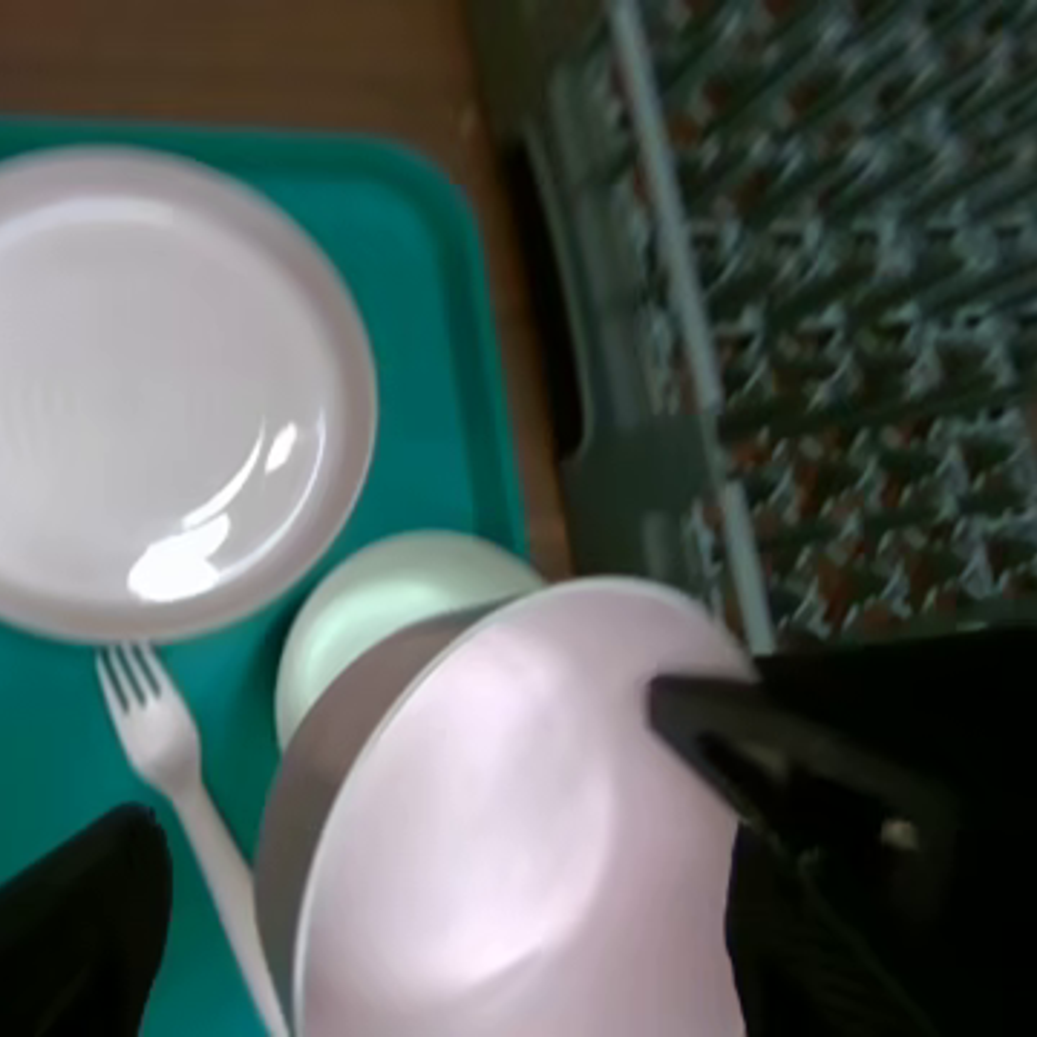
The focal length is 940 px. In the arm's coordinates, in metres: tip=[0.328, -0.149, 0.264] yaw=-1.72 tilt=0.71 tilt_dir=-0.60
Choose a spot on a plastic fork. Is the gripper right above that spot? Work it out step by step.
Plastic fork: at (177, 761)
Where the gripper would land: (189, 722)
Offset right in the picture ≈ -0.003 m
Offset up in the picture ≈ -0.014 m
Picture right, in the arm's axes = (cos(yaw), sin(yaw)) = (cos(-1.72), sin(-1.72)) = (-0.149, -0.989)
Picture up, in the arm's axes = (-sin(yaw), cos(yaw)) = (0.989, -0.149)
Move = offset right × picture right + offset up × picture up = -0.003 × (-0.149, -0.989) + (-0.014) × (0.989, -0.149) = (-0.013, 0.005) m
Target = tip + move = (0.328, -0.149) + (-0.013, 0.005) = (0.315, -0.144) m
Distance to move = √((-0.013)² + 0.005²) = 0.014 m
Lined up (within 0.02 m)? 0.014 < 0.02, so yes
